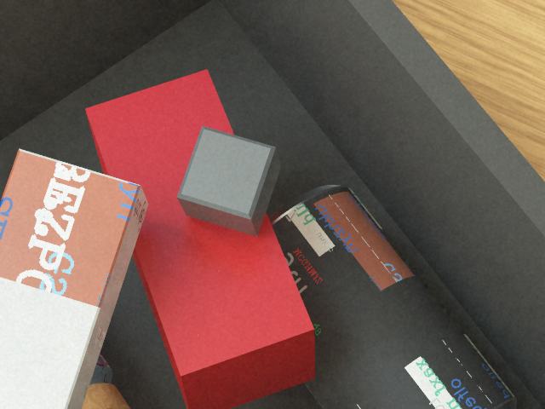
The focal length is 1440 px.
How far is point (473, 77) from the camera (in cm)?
68.2
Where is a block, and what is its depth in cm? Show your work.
Location: (199, 265)
Endpoints: (150, 88), (260, 397)
Size in pixels = √((260 - 150)² + (397 - 88)²) = 328 px
Actual size ≈ 12.9 cm
Depth = focal length × actual size / size in pixels = 1440 × 12.9 / 328 = 56.6 cm
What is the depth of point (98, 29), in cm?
65.2
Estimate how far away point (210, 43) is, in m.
0.691
